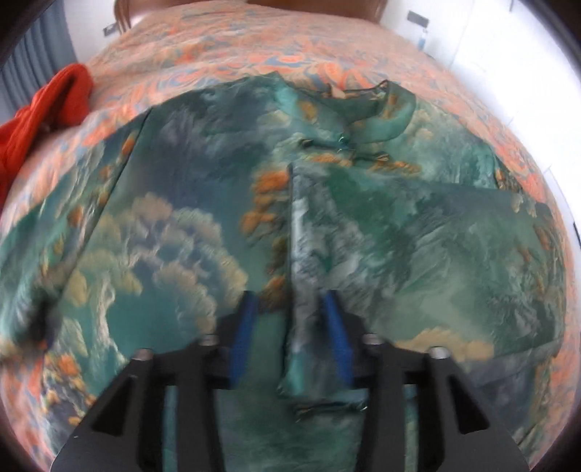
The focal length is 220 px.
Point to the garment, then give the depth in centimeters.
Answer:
(181, 236), 11.2 centimeters

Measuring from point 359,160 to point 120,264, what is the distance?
6.64 inches

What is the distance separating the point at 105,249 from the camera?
4.03 inches

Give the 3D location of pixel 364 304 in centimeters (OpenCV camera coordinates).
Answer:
(3.9, 3.3, 10.7)

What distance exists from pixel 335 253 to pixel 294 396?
0.074m

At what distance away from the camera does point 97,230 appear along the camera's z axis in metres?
0.106

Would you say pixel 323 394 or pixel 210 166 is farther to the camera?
pixel 210 166

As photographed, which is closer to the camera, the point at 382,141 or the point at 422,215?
the point at 422,215

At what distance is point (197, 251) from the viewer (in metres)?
0.109

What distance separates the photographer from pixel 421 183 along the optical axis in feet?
0.469

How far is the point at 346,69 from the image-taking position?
0.229 meters

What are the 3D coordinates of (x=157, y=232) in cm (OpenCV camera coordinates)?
(-7.4, -0.5, 11.1)

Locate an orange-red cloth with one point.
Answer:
(47, 109)

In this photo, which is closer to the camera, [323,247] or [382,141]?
[323,247]

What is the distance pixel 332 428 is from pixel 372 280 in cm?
8.0

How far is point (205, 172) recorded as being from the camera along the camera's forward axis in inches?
5.08

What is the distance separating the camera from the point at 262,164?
135 mm

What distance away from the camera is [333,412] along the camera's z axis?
3.14 inches

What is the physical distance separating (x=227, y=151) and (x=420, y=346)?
0.165 metres
